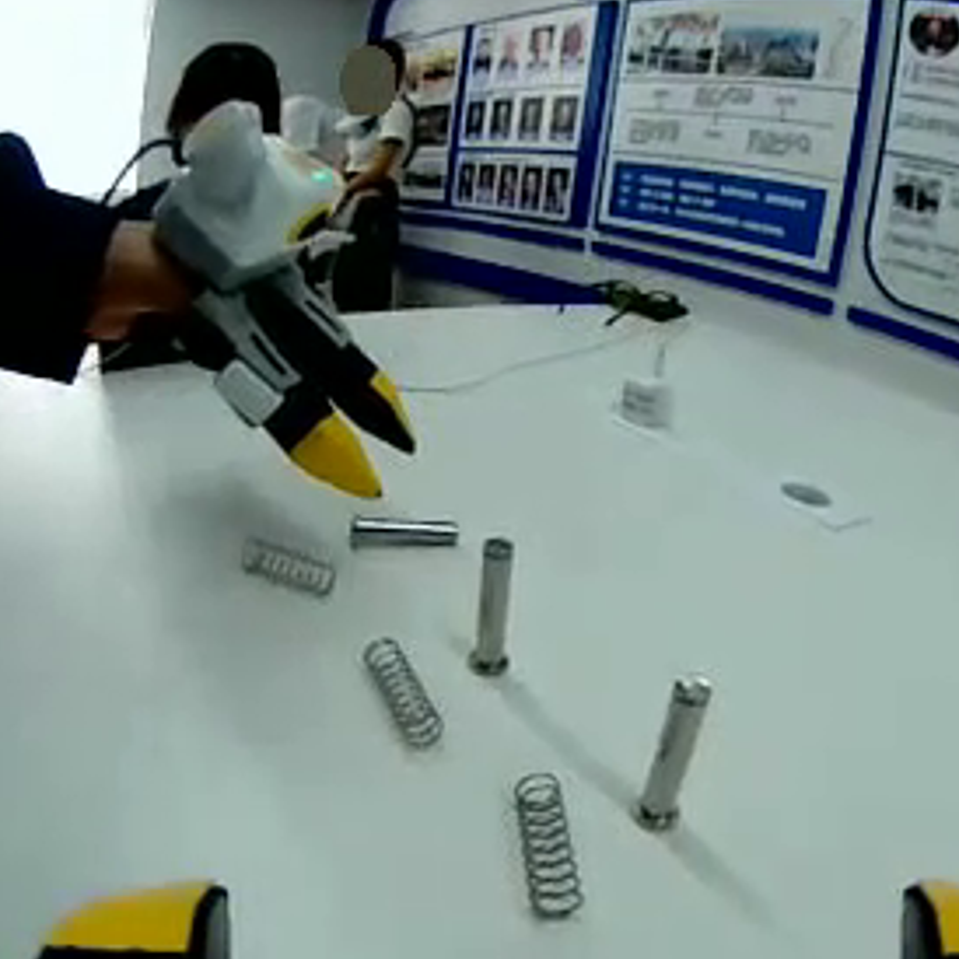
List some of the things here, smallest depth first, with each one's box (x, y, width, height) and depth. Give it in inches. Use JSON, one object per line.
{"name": "silver metal pin", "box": [637, 676, 77, 154], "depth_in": 8.4}
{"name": "metal spring", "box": [514, 774, 70, 146], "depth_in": 9.0}
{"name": "metal spring", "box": [364, 637, 80, 112], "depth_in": 11.2}
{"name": "silver metal pin", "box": [469, 536, 45, 140], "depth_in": 11.8}
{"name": "metal spring", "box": [242, 539, 94, 59], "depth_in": 13.4}
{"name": "silver metal pin", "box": [350, 514, 108, 36], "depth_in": 14.7}
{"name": "white power adapter", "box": [616, 336, 60, 94], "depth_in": 24.1}
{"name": "blue white wall poster", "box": [455, 4, 143, 220], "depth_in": 117.4}
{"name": "blue white wall poster", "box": [399, 28, 63, 175], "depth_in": 137.7}

